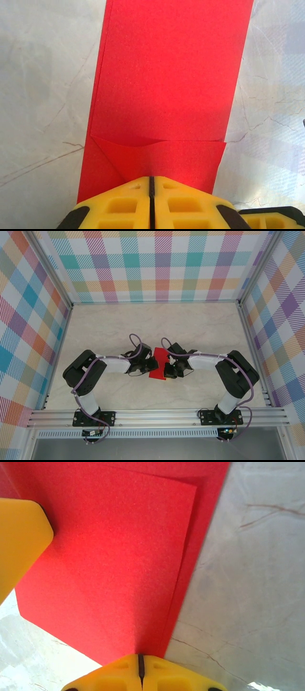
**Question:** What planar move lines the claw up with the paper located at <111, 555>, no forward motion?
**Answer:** left 1.2 centimetres, up 5.0 centimetres

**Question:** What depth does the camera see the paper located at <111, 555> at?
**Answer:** 7.3 centimetres

